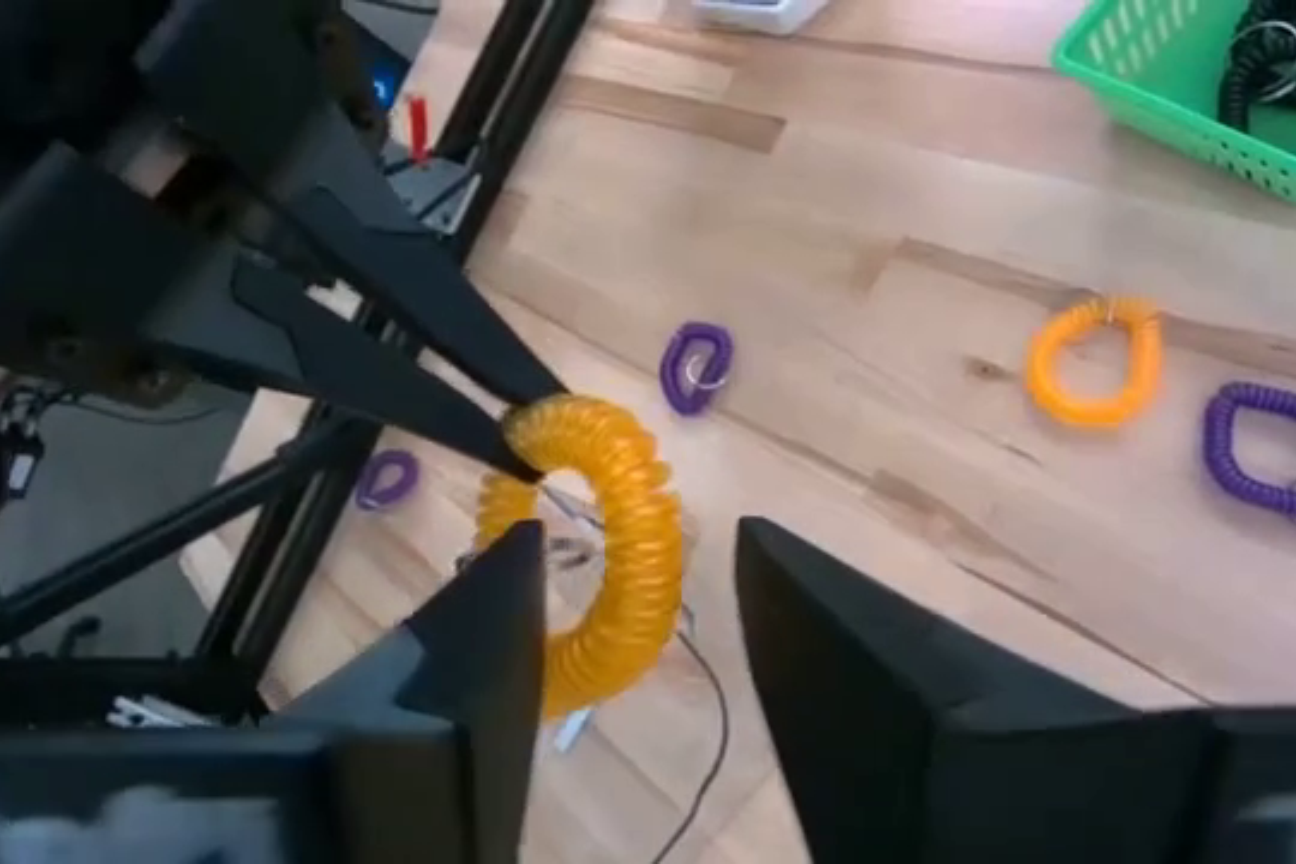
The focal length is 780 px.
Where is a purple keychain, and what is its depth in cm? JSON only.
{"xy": [690, 385], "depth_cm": 44.6}
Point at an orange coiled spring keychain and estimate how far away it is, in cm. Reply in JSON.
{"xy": [1110, 310], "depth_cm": 32.7}
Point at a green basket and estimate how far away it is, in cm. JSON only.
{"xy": [1143, 46], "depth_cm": 32.8}
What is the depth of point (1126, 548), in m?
0.308
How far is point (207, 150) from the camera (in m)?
0.114
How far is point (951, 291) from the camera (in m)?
0.371
